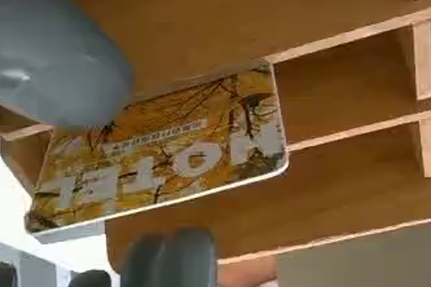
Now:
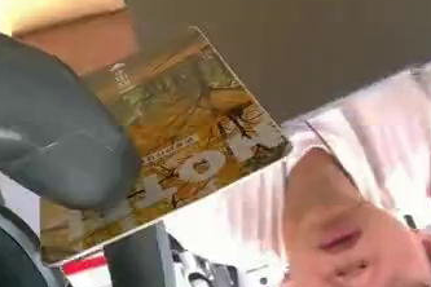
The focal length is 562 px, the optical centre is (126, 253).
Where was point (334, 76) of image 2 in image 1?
out of view
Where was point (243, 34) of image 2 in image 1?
out of view
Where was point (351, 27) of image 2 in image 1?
out of view
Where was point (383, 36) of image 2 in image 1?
out of view
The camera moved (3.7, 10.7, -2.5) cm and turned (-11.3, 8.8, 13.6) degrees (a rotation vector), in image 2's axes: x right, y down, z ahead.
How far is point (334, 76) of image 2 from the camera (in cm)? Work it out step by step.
Same point in image 1: out of view, so can't triangulate
Depth by eye ≈ 29.2 cm
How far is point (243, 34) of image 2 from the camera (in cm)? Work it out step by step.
Same point in image 1: out of view, so can't triangulate
Depth by eye ≈ 32.1 cm
